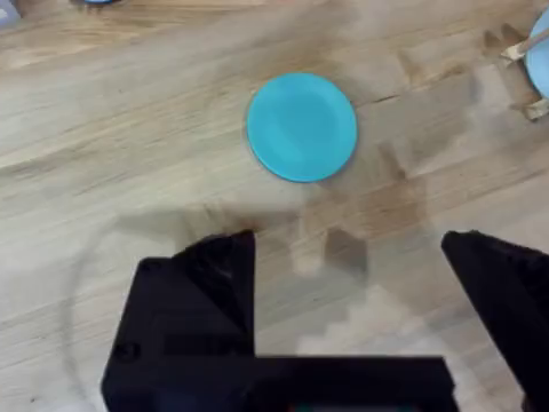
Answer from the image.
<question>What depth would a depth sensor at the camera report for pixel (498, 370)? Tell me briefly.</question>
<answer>44.4 cm, roughly.</answer>
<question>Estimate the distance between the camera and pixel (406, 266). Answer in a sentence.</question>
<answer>It's roughly 44.0 cm from the lens.</answer>
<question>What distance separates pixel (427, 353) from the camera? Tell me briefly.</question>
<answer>Maybe 43.4 cm.</answer>
